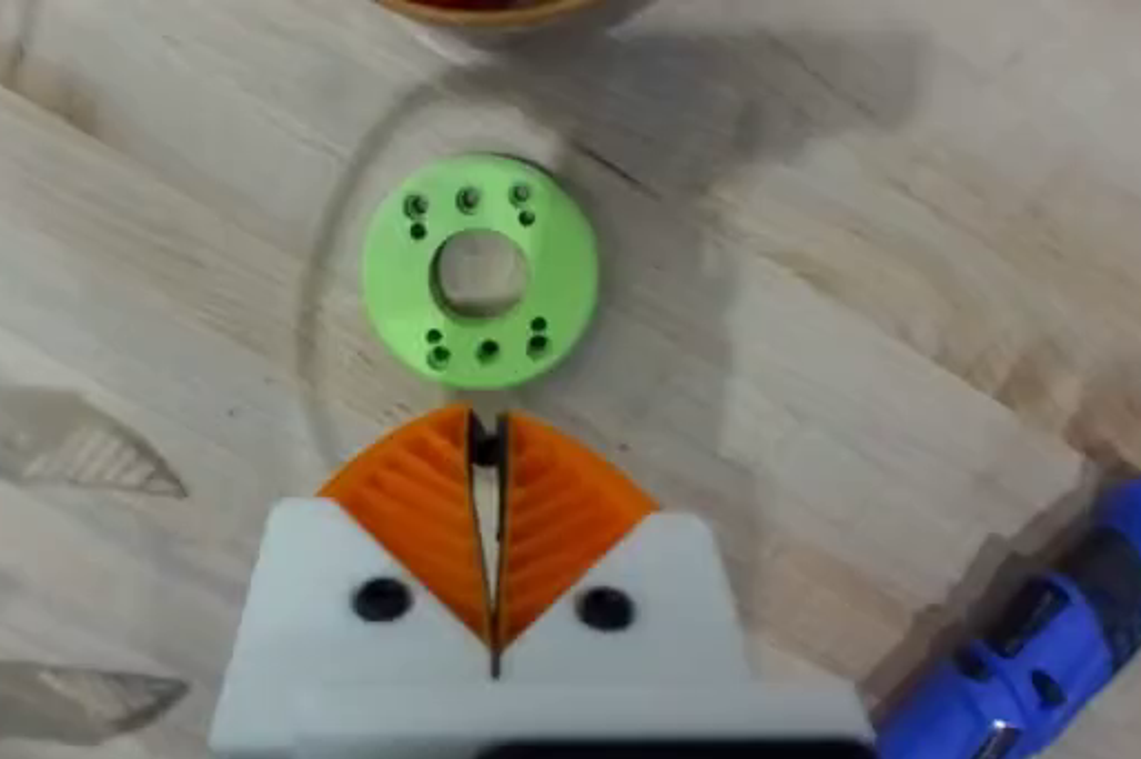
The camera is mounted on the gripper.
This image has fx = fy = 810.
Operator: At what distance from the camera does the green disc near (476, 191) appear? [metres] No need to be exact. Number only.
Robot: 0.30
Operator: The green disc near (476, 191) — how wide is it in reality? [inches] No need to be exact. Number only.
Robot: 3
